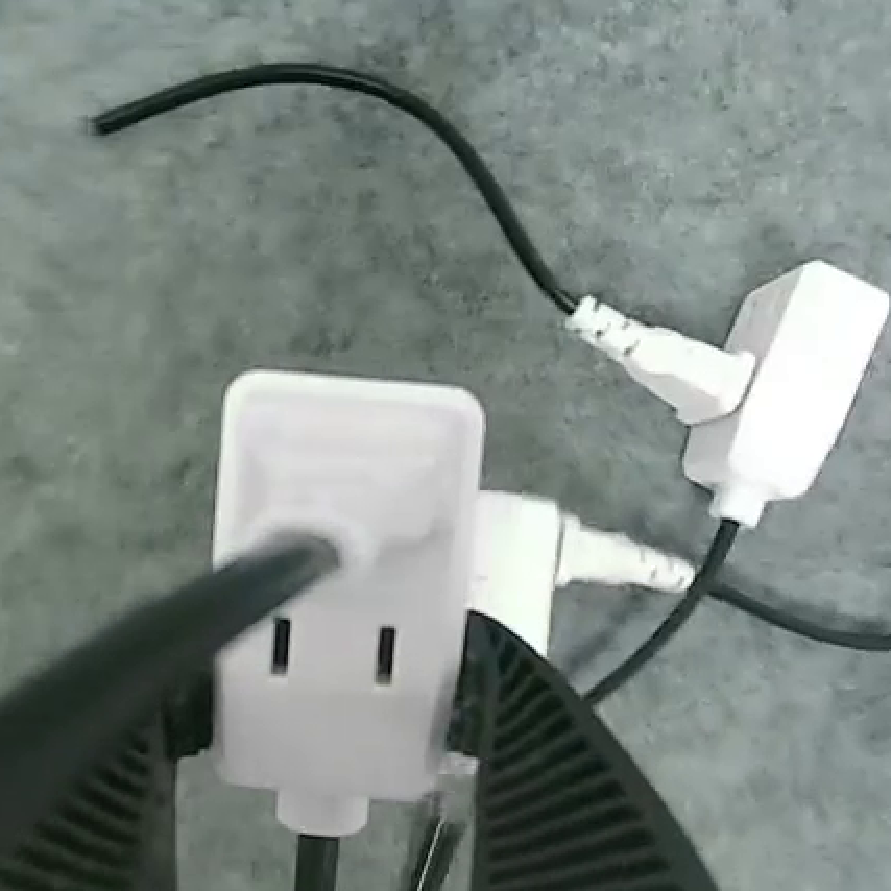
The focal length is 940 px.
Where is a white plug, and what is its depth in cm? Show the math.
Location: (810, 328)
Opposite edges: (731, 517), (832, 266)
Size in the image = sqrt((832 - 731)^2 + (517 - 266)^2) = 271 px
Actual size ≈ 5.9 cm
Depth = focal length * actual size / size in the image = 940 * 5.9 / 271 = 20.5 cm
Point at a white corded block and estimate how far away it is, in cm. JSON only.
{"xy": [334, 697], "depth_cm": 11.7}
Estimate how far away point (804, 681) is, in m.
0.228
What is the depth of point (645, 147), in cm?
22.9
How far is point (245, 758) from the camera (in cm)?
11.8
